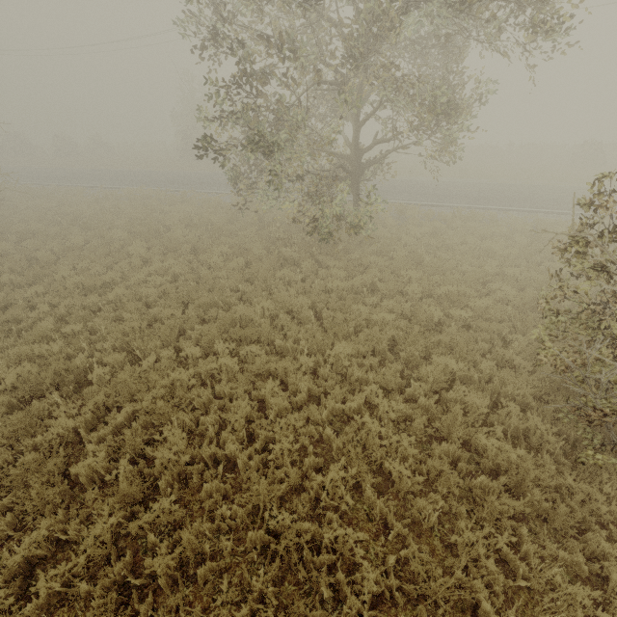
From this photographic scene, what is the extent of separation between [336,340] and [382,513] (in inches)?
146

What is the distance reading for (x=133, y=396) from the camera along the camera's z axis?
629 cm

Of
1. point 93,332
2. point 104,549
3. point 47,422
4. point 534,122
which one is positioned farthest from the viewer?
point 534,122

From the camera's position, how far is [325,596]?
138 inches

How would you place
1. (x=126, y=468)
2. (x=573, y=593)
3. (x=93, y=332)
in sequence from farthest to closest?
(x=93, y=332), (x=126, y=468), (x=573, y=593)

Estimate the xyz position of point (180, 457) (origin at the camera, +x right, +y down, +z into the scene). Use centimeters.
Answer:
(-207, 242, 501)

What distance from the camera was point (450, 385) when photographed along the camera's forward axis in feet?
21.5

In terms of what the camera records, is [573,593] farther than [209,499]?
No

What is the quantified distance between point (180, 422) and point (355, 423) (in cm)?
314

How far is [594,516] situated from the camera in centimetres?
409

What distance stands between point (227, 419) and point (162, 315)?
4.29 meters

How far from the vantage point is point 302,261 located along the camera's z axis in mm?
10930

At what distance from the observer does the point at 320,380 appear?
6547mm

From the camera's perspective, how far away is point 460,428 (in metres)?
5.04

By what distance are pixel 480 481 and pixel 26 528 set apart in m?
6.63

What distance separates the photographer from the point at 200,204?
749 inches

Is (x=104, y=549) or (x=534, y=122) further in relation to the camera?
(x=534, y=122)

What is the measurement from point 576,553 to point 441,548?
1645mm

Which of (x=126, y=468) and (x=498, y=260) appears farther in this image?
(x=498, y=260)

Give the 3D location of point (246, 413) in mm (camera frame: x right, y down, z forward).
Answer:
(-1176, 1977, 5832)

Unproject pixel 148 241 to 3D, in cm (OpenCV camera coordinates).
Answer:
(-655, -275, 1266)

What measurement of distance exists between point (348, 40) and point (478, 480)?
10006 millimetres

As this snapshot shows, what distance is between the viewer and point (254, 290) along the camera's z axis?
9281mm
